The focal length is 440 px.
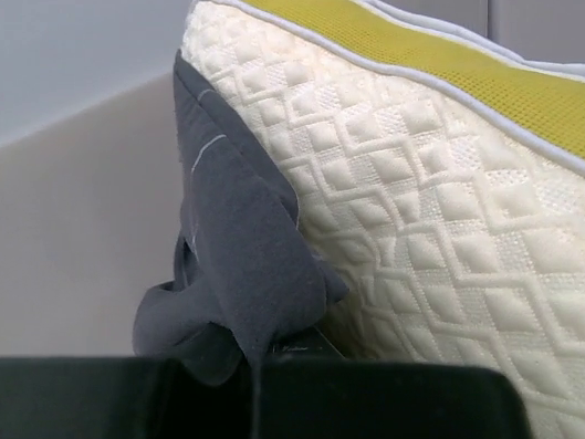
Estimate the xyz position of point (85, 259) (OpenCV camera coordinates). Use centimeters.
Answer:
(-25.3, 4.9, 51.6)

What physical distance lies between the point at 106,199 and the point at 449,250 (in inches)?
18.70

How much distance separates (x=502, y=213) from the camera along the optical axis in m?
0.099

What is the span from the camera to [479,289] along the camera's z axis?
9.9 cm

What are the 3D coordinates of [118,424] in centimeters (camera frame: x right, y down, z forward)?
(-1.2, 1.4, 2.9)

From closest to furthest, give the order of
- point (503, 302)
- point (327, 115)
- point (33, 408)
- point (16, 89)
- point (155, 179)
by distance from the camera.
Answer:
point (33, 408)
point (503, 302)
point (327, 115)
point (16, 89)
point (155, 179)

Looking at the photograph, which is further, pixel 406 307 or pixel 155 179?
pixel 155 179

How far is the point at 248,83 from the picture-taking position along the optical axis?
14.6cm

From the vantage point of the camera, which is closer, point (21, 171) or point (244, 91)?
point (244, 91)

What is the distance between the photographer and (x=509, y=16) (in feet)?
2.209

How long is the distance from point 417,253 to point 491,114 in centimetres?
3.9

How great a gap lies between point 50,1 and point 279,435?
50.5cm

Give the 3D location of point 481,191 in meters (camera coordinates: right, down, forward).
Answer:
(0.045, -0.007, 0.103)

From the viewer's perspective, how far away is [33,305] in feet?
1.658

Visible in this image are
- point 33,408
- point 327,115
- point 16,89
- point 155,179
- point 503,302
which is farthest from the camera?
point 155,179

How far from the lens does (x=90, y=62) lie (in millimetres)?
450

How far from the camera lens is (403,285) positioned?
111mm

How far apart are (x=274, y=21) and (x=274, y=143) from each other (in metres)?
0.046

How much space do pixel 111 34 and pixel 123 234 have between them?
0.227m

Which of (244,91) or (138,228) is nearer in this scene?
(244,91)

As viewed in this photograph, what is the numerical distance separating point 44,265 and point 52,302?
0.172 ft

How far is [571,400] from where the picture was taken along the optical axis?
8.9 cm

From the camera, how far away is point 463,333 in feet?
0.333
